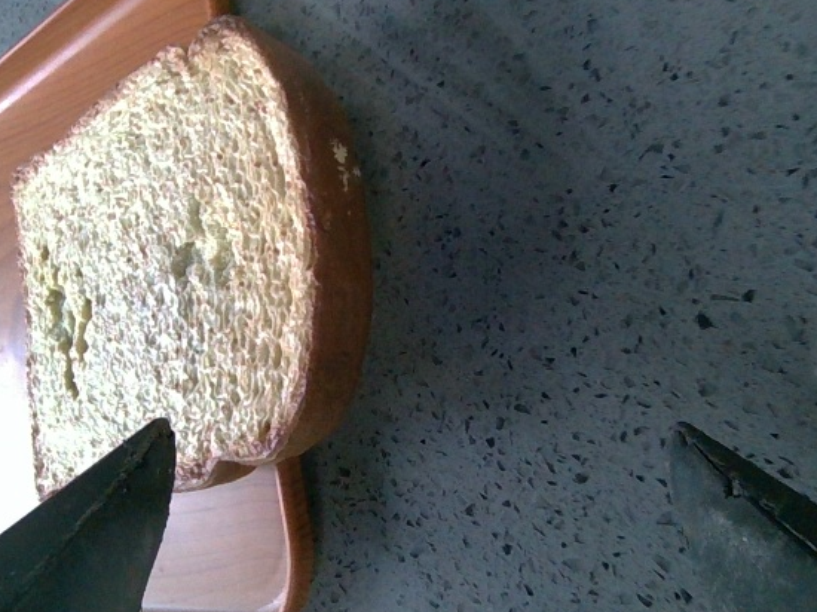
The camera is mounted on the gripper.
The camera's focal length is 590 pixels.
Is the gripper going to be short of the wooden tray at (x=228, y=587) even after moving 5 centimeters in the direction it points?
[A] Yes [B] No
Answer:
[B] No
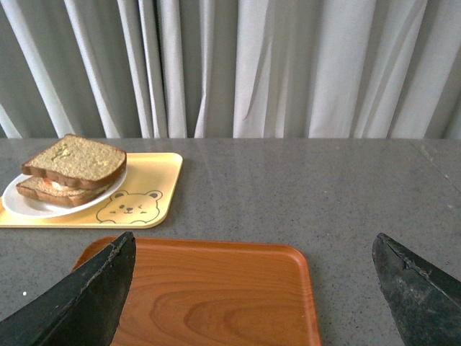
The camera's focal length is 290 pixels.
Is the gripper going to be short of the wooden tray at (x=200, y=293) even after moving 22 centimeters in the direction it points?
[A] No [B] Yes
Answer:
[A] No
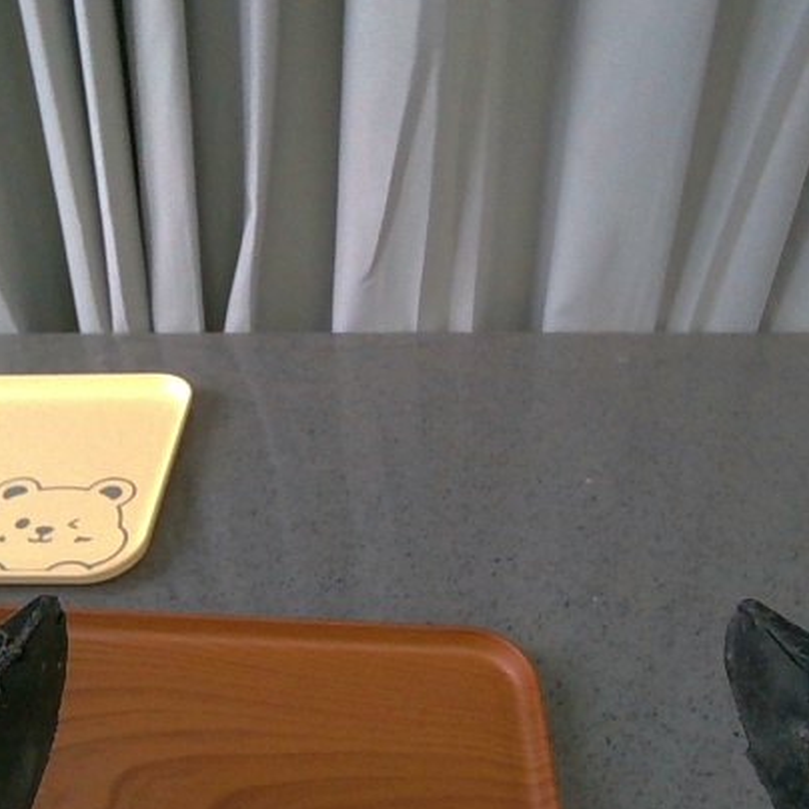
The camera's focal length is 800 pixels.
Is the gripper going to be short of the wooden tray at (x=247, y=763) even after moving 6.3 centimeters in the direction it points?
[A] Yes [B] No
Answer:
[A] Yes
